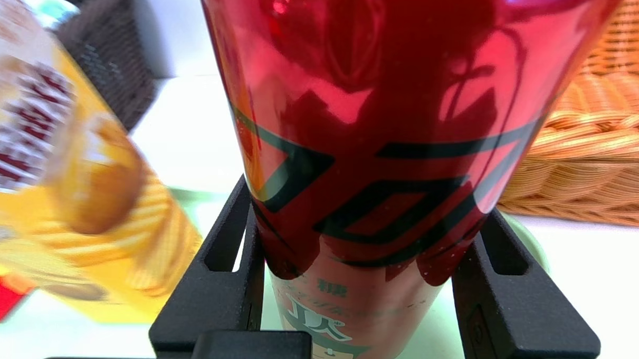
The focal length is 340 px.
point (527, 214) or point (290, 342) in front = Point (290, 342)
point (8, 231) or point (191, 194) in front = Point (8, 231)
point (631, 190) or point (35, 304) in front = Point (631, 190)
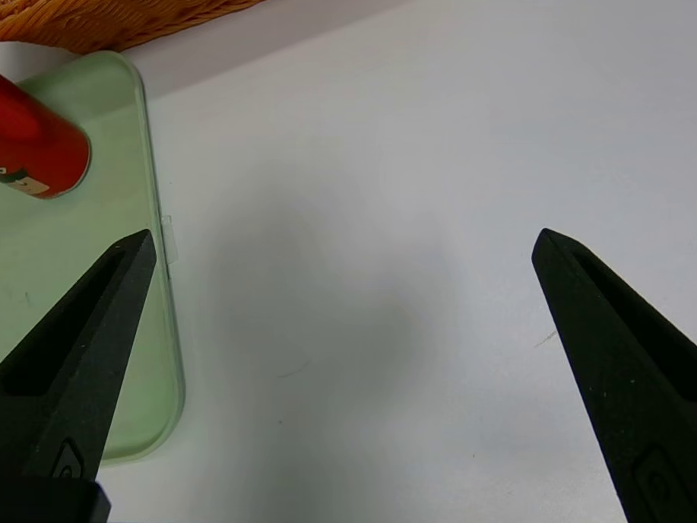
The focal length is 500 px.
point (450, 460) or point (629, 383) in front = Point (629, 383)
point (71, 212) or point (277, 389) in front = Point (277, 389)
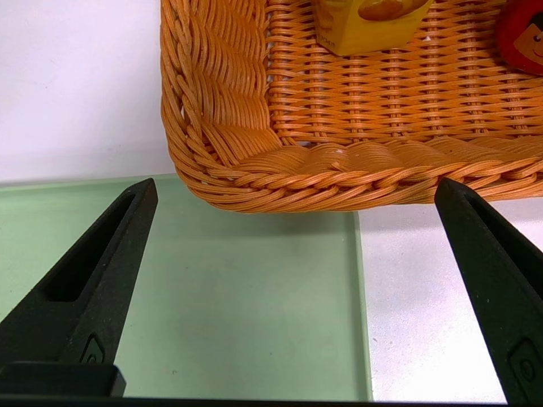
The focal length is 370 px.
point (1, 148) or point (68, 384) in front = Point (68, 384)
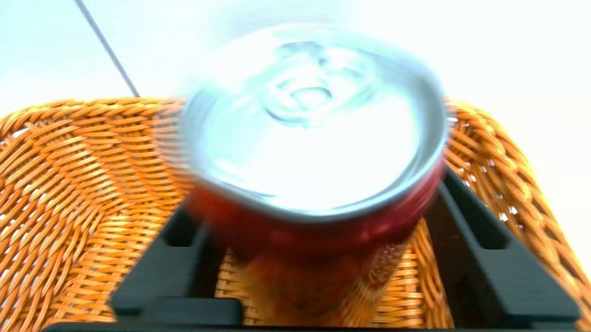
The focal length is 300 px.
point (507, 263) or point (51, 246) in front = Point (507, 263)
